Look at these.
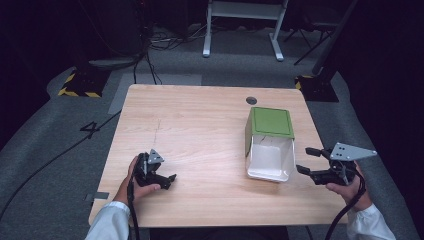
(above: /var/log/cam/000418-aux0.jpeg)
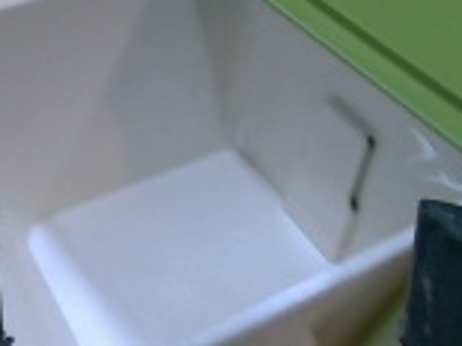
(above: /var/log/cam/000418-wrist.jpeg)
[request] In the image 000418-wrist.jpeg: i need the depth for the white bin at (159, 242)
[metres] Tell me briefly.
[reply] About 0.293 m from the camera.
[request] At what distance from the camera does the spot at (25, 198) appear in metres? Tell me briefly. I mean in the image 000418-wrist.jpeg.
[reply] 0.281 m or so.
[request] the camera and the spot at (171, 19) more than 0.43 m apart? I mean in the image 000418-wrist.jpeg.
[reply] no
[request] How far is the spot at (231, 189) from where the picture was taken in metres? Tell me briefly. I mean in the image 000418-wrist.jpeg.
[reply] The spot at (231, 189) sits about 0.323 m away.
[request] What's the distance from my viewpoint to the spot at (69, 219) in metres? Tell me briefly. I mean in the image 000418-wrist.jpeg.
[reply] Close to 0.292 m.
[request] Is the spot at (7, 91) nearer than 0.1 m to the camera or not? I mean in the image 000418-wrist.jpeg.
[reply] no
